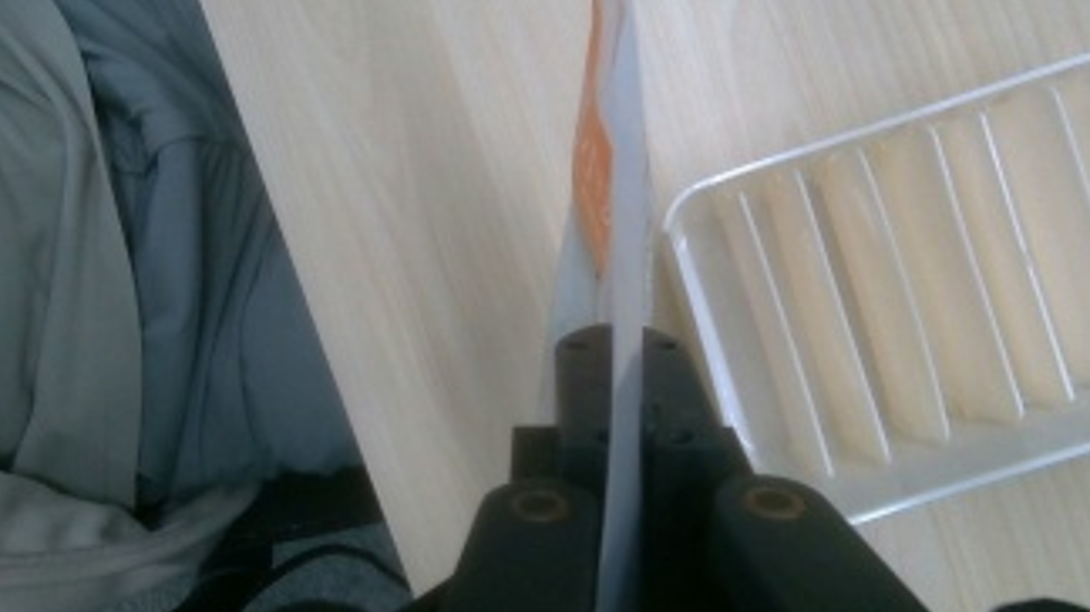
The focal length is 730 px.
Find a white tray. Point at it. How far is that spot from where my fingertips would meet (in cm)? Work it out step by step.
Where the fingertips would meet: at (605, 375), depth ~ 11.2 cm
White tray: at (967, 274), depth ~ 29.7 cm
Ahead = object depth - fingertip depth = 29.7 - 11.2 = 18.5 cm
Right of the fingertips ~ 16.2 cm
Down from the fingertips ~ -3.0 cm
Straight-line distance = sqrt(ahead**2 + right**2 + down**2) = sqrt(18.5**2 + 16.2**2 + (-3.0)**2) = 24.8 cm
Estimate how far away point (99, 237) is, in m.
0.391
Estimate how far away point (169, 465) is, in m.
0.448
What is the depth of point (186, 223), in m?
0.407
